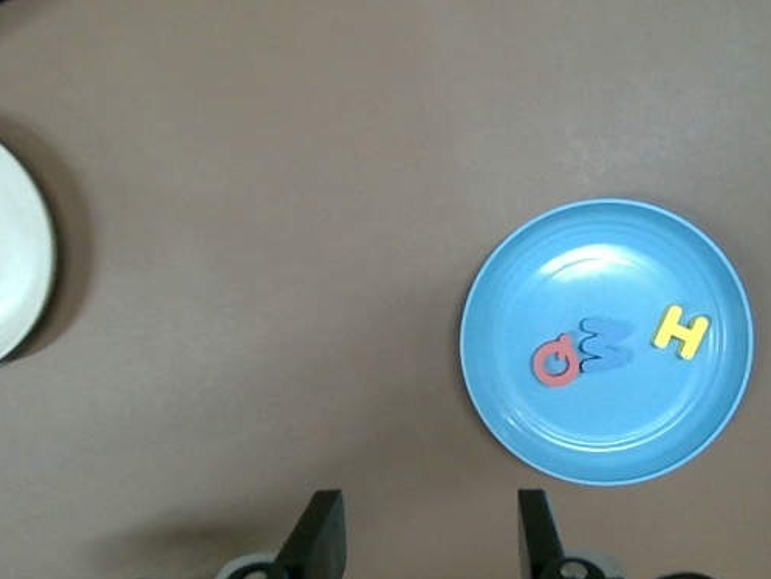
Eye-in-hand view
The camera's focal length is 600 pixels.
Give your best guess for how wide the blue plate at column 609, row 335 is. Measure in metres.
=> 0.20m
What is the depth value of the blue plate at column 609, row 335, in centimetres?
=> 42cm
